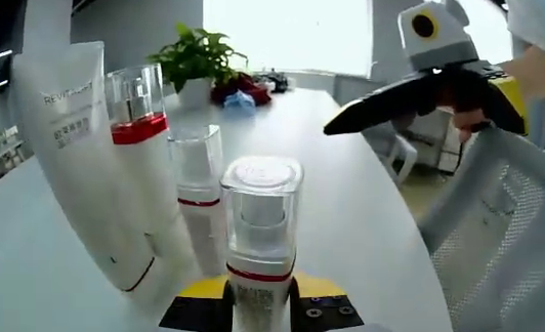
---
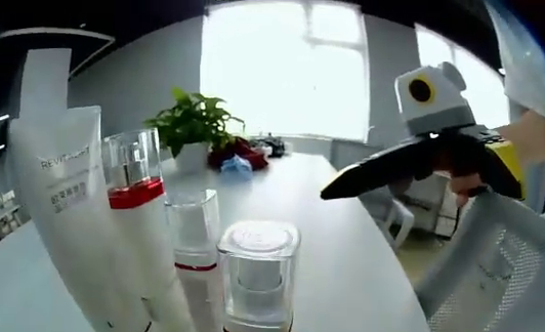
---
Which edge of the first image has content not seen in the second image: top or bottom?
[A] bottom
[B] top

A

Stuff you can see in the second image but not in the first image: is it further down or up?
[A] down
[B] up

B

